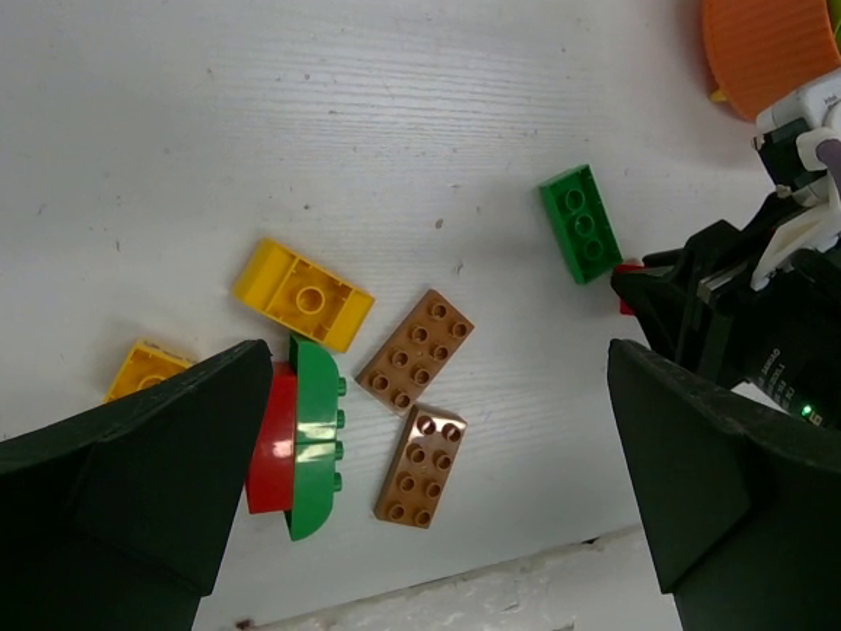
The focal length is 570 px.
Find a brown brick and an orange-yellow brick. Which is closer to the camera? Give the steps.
Brown brick: pixel (414, 351), depth ≈ 30.1 cm
Orange-yellow brick: pixel (145, 367), depth ≈ 24.1 cm
Compare the depths: 24.1 < 30.1
Closer to the camera: orange-yellow brick
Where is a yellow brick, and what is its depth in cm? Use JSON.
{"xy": [302, 295], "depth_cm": 26.7}
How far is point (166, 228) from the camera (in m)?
0.257
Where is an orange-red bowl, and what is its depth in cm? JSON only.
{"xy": [766, 21], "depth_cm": 30.4}
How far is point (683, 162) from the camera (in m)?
0.371
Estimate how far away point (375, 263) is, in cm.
29.7
